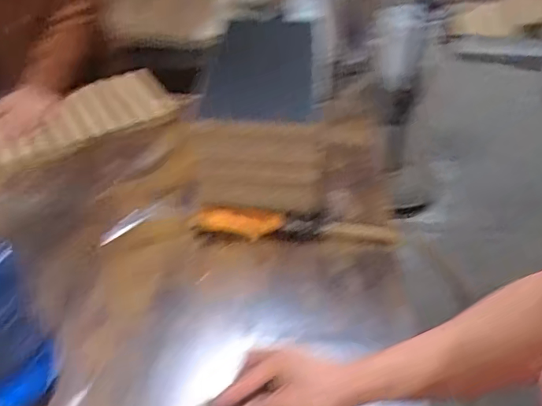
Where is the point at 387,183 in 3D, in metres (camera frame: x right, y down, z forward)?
(0.498, -0.082, 2.185)

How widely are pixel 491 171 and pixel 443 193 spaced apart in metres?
0.21

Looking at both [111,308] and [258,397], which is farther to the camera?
[111,308]

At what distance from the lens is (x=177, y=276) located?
72.3cm

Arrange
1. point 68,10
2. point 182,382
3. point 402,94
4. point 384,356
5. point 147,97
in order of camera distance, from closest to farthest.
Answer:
point 384,356 < point 182,382 < point 68,10 < point 147,97 < point 402,94

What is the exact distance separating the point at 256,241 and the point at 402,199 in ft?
4.90

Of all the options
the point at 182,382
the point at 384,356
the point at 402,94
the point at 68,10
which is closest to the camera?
the point at 384,356

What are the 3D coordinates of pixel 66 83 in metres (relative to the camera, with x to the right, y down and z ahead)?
(-0.456, -0.266, 1.145)

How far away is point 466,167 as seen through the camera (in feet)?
7.21

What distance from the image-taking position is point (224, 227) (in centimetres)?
76.7

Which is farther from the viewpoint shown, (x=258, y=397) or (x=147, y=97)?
(x=147, y=97)

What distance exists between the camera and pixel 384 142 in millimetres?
2324

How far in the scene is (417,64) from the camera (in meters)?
2.68

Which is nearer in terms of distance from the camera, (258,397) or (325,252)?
(258,397)

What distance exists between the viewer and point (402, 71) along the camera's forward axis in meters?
2.67

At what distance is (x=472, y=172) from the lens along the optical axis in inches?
85.81

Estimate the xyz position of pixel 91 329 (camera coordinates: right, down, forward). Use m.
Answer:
(-0.224, 0.158, 0.641)

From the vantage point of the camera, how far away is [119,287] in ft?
2.32

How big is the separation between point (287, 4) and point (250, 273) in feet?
5.97

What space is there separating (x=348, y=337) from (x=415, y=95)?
7.528 feet

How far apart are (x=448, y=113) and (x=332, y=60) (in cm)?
66.9

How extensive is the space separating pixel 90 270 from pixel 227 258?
0.20 meters

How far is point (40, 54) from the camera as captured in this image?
3.372 feet
